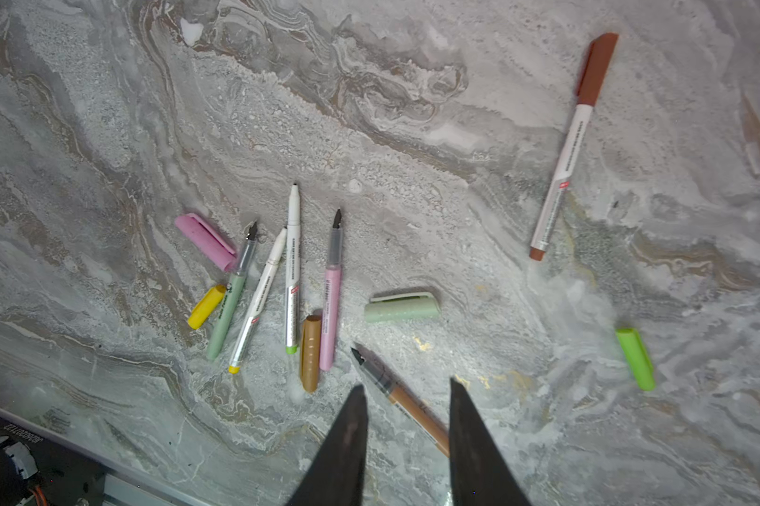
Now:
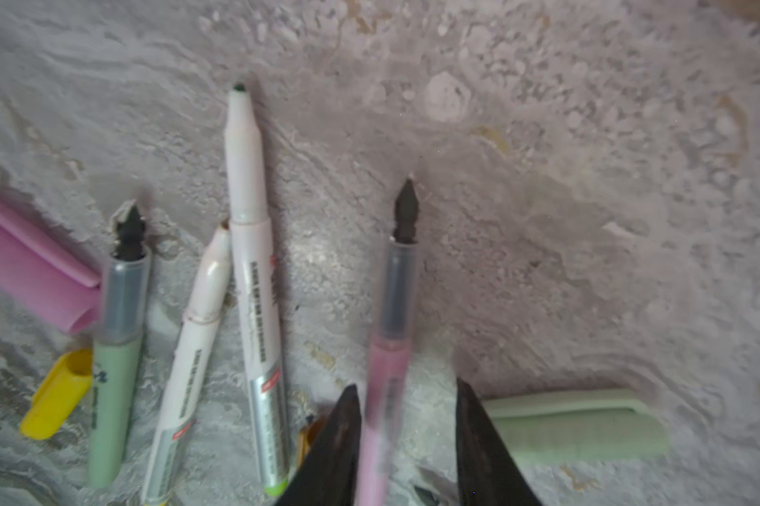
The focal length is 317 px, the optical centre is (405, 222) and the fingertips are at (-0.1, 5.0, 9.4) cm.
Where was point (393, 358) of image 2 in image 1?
[334, 273]
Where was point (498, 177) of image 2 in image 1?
[372, 209]
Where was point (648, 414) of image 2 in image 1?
[433, 297]
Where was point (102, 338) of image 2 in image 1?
[233, 272]
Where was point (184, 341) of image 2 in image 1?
[265, 271]
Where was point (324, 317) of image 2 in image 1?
[316, 265]
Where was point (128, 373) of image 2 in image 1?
[238, 292]
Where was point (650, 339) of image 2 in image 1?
[432, 268]
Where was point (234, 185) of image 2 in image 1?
[290, 212]
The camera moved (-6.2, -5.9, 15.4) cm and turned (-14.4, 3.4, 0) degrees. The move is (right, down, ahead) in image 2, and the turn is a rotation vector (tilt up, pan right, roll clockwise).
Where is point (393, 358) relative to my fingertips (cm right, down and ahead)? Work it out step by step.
Match in image 1: (334, 273)
Lens distortion: small
With the camera's turn undone = (334, 273) rotated by (14.4, -3.4, 0) degrees = (315, 193)
Disparity in y = 193 - 358 = -165 px
Pixels from centre = 193 - 222 = -29 px
Depth = (focal length * move down - pixels from centre * move ahead) / disparity = (317 * (-5.9) - (-29) * 15.4) / (-165) = (-1870.3 - (-446.6)) / (-165) = -1423.7 / (-165) = 8.6 cm
Right of the camera ≈ -0.3 cm
Down from the camera ≈ 3.5 cm
Offset = (right, down, depth) - fingertips = (-0.3, 3.5, 8.6) - (-0.1, 5.0, 9.4) = (-0.2, -1.5, -0.8) cm
Would the fingertips close on that exact spot? maybe
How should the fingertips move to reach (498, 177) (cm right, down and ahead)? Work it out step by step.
Match in image 1: (372, 209)
Lens distortion: small
With the camera's turn undone = (372, 209) rotated by (14.4, -3.4, 0) degrees = (351, 126)
Disparity in x = 351 - 498 = -147 px
Pixels from centre = 351 - 405 = -54 px
Depth = (focal length * move right - pixels from centre * move ahead) / disparity = (317 * (-6.2) - (-54) * 15.4) / (-147) = (-1965.4 - (-831.6)) / (-147) = -1133.8 / (-147) = 7.7 cm
Right of the camera = (x - centre x) * depth / focal length = (498 - 405) * 7.7 / 317 = 2.3 cm
Down from the camera = (y - centre y) * depth / focal length = (177 - 222) * 7.7 / 317 = -1.1 cm
Offset = (right, down, depth) - fingertips = (2.3, -1.1, 7.7) - (-0.1, 5.0, 9.4) = (2.4, -6.1, -1.7) cm
Would the fingertips close on that exact spot? no
